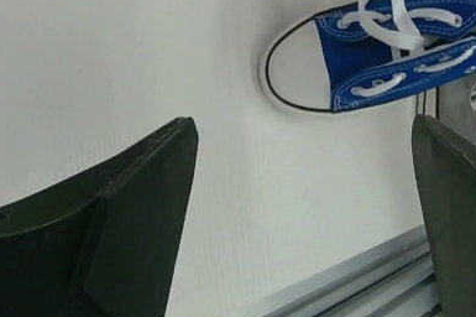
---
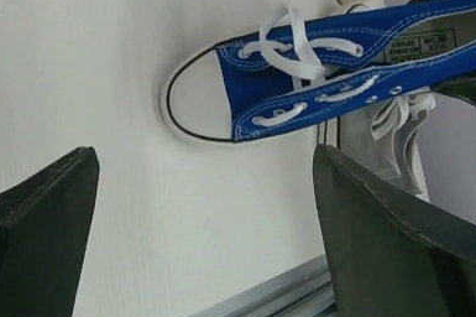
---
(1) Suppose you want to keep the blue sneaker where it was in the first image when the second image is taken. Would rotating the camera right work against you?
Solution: Yes
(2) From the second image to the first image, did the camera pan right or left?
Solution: Left
